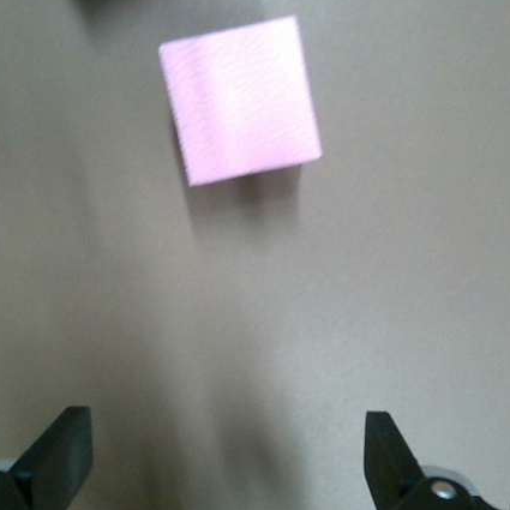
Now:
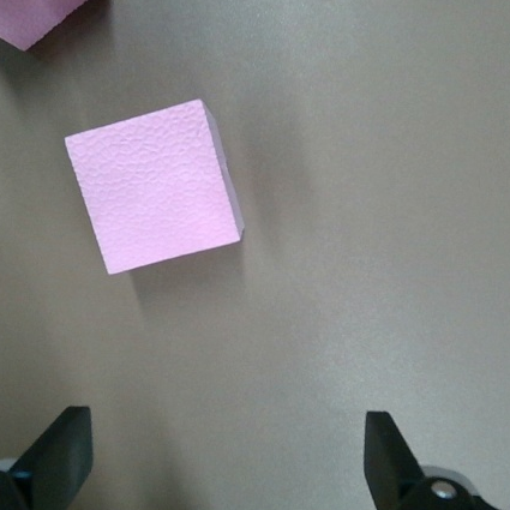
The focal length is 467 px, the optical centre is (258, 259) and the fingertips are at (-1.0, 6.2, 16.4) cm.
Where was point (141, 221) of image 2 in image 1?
[228, 132]
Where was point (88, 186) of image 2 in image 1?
[179, 95]
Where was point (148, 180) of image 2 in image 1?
[238, 92]
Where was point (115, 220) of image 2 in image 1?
[203, 129]
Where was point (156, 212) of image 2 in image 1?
[244, 124]
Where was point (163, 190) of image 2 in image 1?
[252, 103]
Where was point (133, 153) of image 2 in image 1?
[226, 64]
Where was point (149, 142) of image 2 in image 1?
[242, 55]
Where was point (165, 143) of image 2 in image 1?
[257, 57]
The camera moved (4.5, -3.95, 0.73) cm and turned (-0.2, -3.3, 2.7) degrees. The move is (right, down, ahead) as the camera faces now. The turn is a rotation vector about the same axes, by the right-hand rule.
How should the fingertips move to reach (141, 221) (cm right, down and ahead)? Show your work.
In image 1: (228, 132)
Lens distortion: small
With the camera's turn undone = (228, 132) rotated by (0.2, 3.3, -2.7) degrees = (249, 131)
Parallax in x = 249 − 141 = 108 px
Pixels from centre = 249 − 258 = -9 px
Depth = (focal length × move right − pixels from centre × move ahead) / parallax = (467 × 4.5 − (-9) × 0.73) / 108 = (2101.5 − (-6.57)) / 108 = 2108.07 / 108 = 19.5 cm
Right of the camera = (x − centre x) × depth / focal length = (141 − 258) × 19.5 / 467 = -4.9 cm
Down from the camera = (y − centre y) × depth / focal length = (221 − 259) × 19.5 / 467 = -1.6 cm
From the fingertips = (right, down, depth) − fingertips = (-4.9, -1.6, 19.5) − (-1.0, 6.2, 16.4) = (-3.9, -7.8, 3.1) cm
Is that point where the fingertips would close? no
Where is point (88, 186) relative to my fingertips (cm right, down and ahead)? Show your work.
In image 1: (179, 95)
Lens distortion: small
With the camera's turn undone = (179, 95) rotated by (0.2, 3.3, -2.7) degrees = (199, 98)
Parallax in x = 199 − 88 = 111 px
Pixels from centre = 199 − 258 = -59 px
Depth = (focal length × move right − pixels from centre × move ahead) / parallax = (467 × 4.5 − (-59) × 0.73) / 111 = (2101.5 − (-43.07)) / 111 = 2144.57 / 111 = 19.3 cm
Right of the camera = (x − centre x) × depth / focal length = (88 − 258) × 19.3 / 467 = -7.0 cm
Down from the camera = (y − centre y) × depth / focal length = (186 − 259) × 19.3 / 467 = -3.0 cm
From the fingertips = (right, down, depth) − fingertips = (-7.0, -3.0, 19.3) − (-1.0, 6.2, 16.4) = (-6.0, -9.2, 2.9) cm
Is that point where the fingertips would close? no
